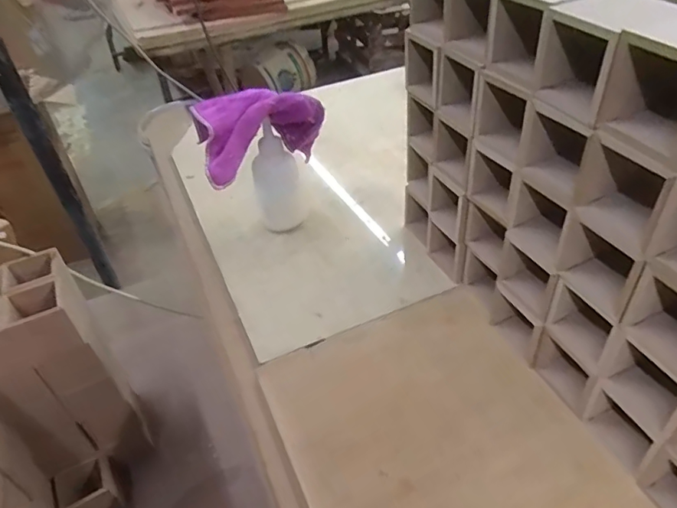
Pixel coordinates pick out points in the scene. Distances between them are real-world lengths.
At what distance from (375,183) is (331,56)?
7.438 feet

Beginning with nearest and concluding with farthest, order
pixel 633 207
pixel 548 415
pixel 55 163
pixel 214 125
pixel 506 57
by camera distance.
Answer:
pixel 633 207 < pixel 506 57 < pixel 548 415 < pixel 214 125 < pixel 55 163

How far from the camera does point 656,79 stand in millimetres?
300

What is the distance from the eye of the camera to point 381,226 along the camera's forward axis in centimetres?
65.2

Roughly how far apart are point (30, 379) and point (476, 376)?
494mm

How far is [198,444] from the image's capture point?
2.392ft

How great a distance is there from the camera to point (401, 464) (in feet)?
1.349

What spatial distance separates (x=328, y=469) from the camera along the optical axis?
416 mm

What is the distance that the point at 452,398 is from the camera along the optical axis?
0.455 meters

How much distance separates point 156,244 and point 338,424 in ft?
4.555

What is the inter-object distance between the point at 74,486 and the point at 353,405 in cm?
43.6

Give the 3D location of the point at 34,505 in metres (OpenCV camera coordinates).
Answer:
(-0.359, 0.297, 0.593)

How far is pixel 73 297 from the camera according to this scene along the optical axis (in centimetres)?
66.3

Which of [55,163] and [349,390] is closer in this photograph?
[349,390]

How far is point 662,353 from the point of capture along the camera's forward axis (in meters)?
0.335

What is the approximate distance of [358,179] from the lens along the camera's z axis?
745mm

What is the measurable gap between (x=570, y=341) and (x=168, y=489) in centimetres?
56.6

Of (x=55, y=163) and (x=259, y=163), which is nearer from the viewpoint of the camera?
(x=259, y=163)

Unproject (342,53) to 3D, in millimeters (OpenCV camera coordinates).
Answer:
(23, -1113, 2783)

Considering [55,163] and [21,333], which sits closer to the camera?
[21,333]

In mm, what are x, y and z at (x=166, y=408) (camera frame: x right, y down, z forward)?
(-261, 235, 762)

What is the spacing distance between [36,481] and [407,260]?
526 mm

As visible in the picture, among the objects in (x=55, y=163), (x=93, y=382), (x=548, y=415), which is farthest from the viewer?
(x=55, y=163)
